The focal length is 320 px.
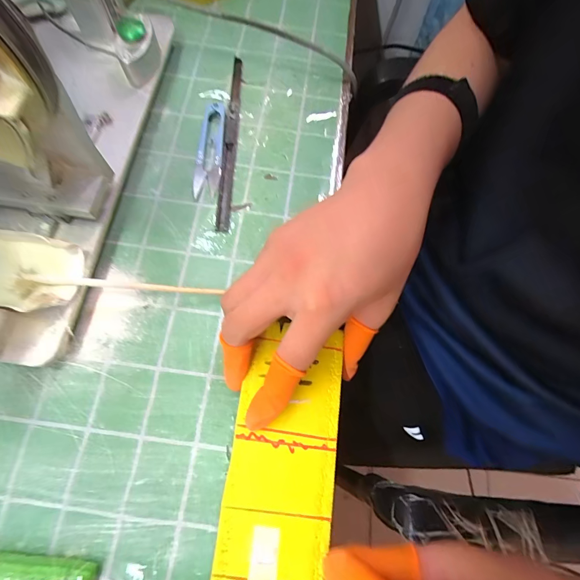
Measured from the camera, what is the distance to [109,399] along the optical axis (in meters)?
0.23

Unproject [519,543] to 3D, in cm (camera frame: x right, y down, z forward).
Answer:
(18.0, 19.9, 25.3)

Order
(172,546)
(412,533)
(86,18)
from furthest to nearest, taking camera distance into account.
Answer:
(86,18)
(412,533)
(172,546)

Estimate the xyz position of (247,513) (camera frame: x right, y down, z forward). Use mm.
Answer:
(-26, 136, 196)

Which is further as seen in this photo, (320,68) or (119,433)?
(320,68)

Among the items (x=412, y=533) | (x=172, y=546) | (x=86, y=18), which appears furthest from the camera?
(x=86, y=18)

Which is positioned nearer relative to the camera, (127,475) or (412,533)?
(127,475)

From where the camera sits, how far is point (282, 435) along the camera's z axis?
212 mm

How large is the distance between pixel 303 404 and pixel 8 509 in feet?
0.67

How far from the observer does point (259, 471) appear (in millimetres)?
204

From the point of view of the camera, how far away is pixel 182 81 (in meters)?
0.33

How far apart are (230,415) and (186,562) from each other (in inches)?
3.58

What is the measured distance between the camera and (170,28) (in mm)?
319

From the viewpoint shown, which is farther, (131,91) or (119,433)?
(131,91)

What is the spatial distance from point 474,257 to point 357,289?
142mm

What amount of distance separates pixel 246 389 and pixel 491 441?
0.811 ft

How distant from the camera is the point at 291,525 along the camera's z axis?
195 mm

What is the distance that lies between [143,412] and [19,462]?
84mm

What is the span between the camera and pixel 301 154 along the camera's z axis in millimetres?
309

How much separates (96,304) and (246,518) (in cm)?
18.7

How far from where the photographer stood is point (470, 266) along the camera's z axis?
0.848 feet

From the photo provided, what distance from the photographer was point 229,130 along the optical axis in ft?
1.01

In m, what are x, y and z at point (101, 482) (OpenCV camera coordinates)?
(-0.127, 0.129, 0.216)
